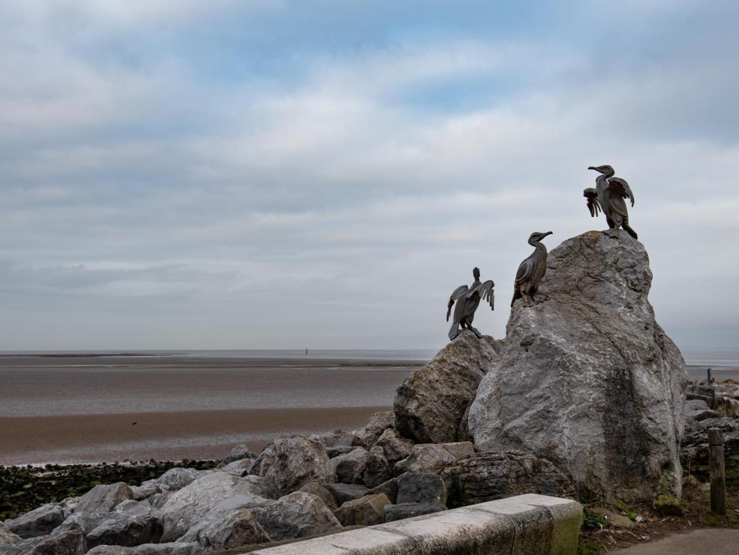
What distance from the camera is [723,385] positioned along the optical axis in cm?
3054

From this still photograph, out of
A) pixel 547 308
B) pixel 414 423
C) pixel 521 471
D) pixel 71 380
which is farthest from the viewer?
pixel 71 380

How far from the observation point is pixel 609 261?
9.62 m

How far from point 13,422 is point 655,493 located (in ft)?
65.9

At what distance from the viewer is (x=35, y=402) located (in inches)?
1122

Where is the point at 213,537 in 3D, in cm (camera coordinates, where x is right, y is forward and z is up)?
(-144, 641, -241)

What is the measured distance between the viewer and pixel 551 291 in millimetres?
9691

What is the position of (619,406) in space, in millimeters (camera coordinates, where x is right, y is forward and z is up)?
(3075, 8376, -1583)

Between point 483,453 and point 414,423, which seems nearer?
point 483,453

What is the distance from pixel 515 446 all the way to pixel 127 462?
9.99 m

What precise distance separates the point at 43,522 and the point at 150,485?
7.11ft

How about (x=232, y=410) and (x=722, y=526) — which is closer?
(x=722, y=526)

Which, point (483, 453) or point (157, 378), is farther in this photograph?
point (157, 378)

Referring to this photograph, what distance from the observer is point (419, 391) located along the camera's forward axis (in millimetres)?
11260

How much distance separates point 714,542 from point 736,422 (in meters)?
4.76

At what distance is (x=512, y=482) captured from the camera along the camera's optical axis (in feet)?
24.5

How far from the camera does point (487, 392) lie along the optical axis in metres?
9.33

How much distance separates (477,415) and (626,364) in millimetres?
2076

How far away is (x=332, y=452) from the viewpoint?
11750 mm

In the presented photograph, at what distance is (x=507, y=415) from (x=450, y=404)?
97.1 inches

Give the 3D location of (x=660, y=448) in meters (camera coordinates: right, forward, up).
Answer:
(3.56, 8.30, -2.09)

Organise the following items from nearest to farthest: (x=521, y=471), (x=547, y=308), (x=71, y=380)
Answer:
(x=521, y=471) → (x=547, y=308) → (x=71, y=380)

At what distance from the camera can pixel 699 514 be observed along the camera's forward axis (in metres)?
8.17
